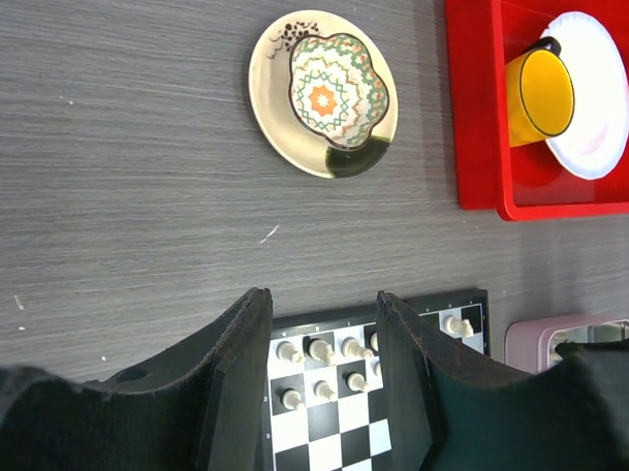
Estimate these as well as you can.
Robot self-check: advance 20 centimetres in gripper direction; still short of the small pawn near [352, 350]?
no
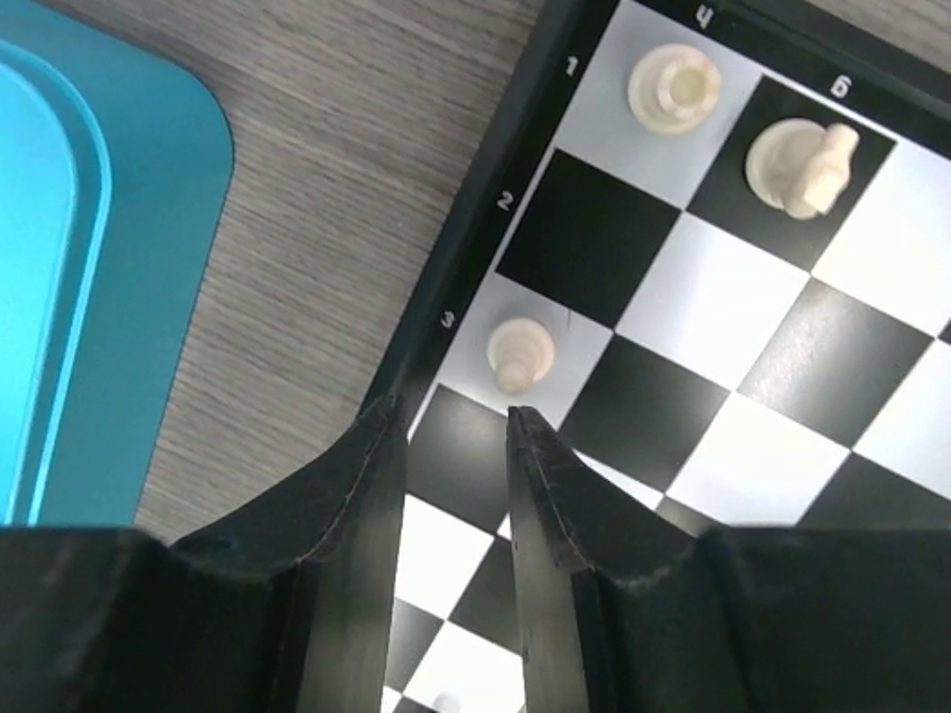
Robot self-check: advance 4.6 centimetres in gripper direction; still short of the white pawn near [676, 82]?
no
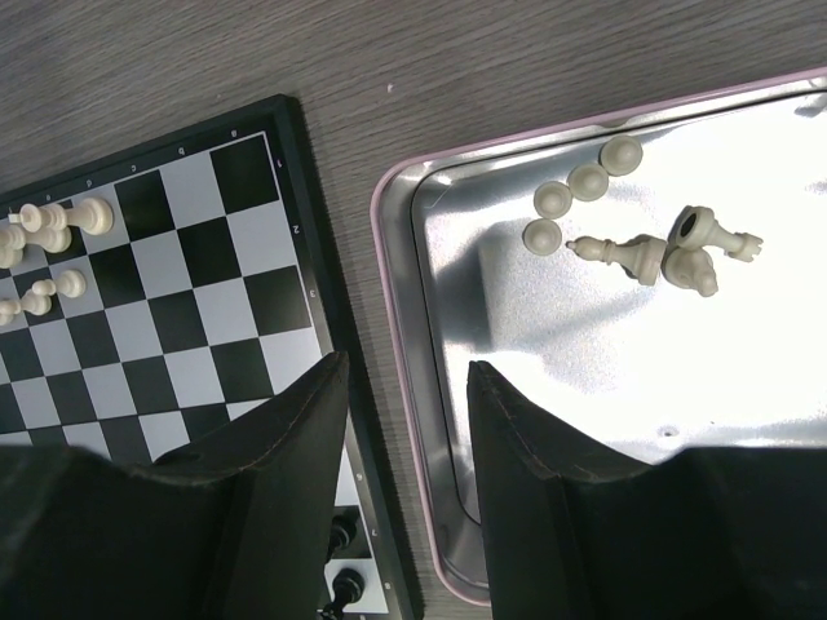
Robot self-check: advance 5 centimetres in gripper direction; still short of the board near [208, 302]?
yes
